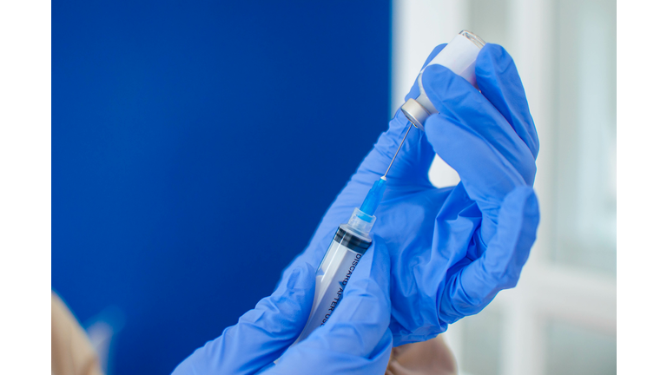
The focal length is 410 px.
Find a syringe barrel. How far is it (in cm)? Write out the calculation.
Position in the image: (334, 275)
Endpoints: (294, 344), (373, 217)
Size in the image = sqrt((373 - 294)**2 + (344 - 217)**2) = 150 px
Physical size ~ 6.6 cm
Distance from the camera = focal length * physical size / size in the image = 410 * 6.6 / 150 = 18.0 cm
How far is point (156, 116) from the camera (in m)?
0.225
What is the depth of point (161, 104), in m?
0.226
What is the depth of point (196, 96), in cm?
24.1
